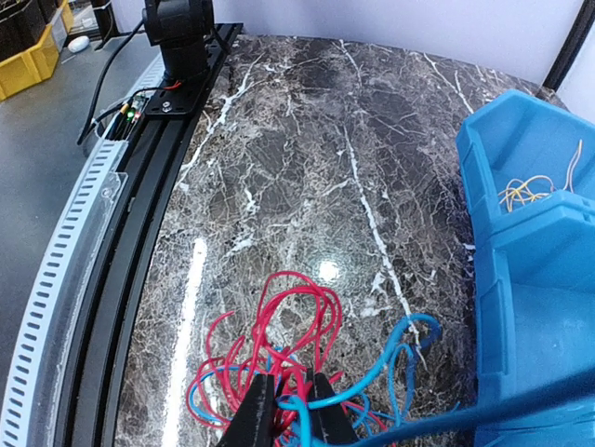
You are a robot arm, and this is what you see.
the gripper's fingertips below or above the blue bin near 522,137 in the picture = below
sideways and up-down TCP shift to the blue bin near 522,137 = right by 26.5 cm, then up by 5.3 cm
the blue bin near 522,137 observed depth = 28.8 cm
